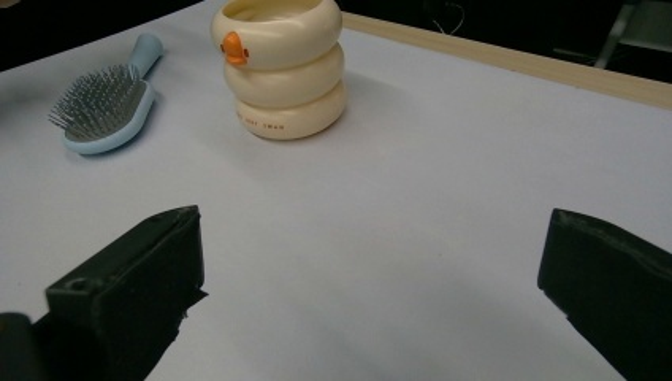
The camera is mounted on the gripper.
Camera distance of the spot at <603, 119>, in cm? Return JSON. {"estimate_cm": 29.0}
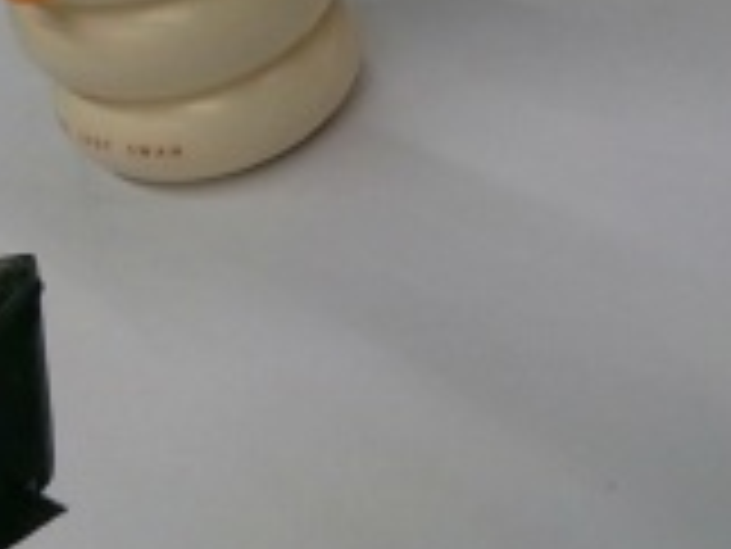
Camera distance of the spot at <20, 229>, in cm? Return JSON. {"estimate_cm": 31.9}
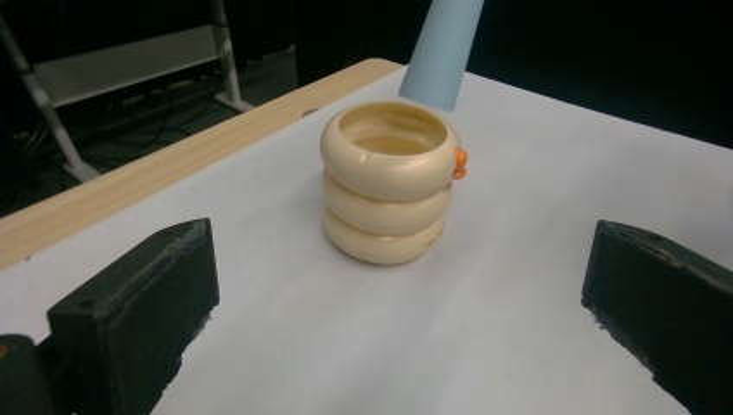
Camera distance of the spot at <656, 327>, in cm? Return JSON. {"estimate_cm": 7.1}
